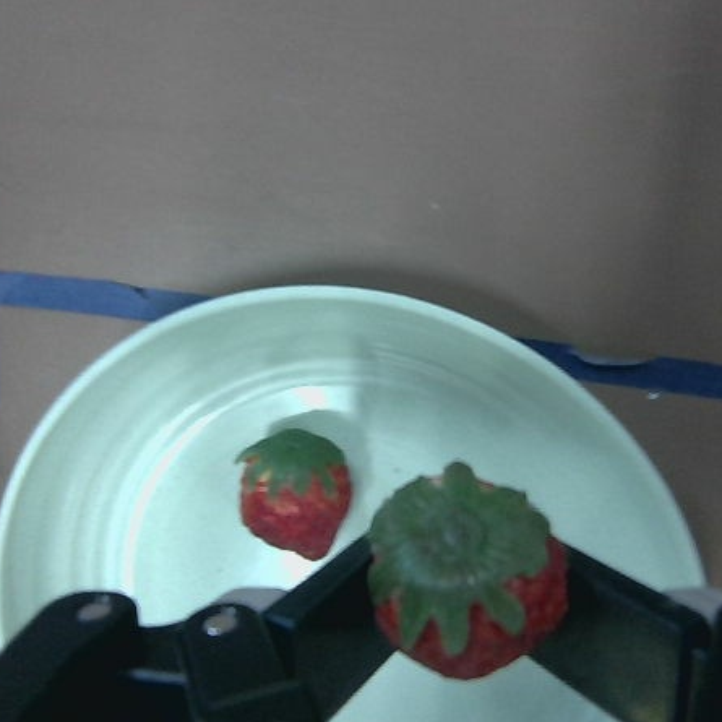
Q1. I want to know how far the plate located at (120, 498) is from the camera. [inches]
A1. 9 inches or so.

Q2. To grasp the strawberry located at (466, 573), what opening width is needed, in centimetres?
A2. It measures about 3 centimetres.

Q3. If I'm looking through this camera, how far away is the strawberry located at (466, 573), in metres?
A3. 0.12 metres.

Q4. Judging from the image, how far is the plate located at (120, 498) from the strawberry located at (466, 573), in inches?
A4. The distance is about 5 inches.

